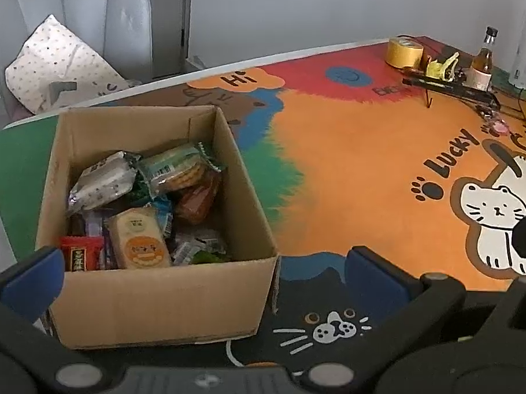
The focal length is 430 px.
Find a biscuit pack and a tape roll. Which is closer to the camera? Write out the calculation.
Biscuit pack: pixel (138, 246), depth ≈ 31.3 cm
Tape roll: pixel (405, 53), depth ≈ 81.0 cm
Depths: 31.3 < 81.0
Closer: biscuit pack
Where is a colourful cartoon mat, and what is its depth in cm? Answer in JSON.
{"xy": [372, 154], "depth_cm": 54.8}
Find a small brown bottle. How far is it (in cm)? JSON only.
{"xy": [483, 59], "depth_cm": 73.2}
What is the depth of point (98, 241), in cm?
31.9
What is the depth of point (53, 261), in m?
0.125
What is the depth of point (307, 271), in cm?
37.6
